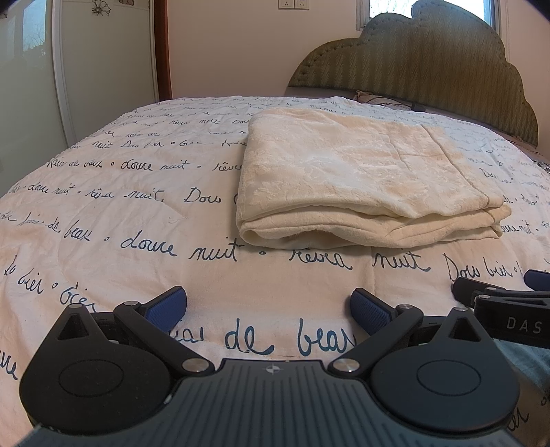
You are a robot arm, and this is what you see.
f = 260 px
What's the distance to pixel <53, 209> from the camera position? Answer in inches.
About 8.1 in.
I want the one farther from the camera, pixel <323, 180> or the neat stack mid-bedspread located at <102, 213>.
The neat stack mid-bedspread located at <102, 213> is further away.
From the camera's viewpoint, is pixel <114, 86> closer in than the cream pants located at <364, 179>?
no
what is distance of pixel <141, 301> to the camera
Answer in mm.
It's 137 mm away.
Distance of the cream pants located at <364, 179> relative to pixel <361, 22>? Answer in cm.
Approximately 145.7 cm.
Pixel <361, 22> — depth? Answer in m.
Approximately 1.017 m.
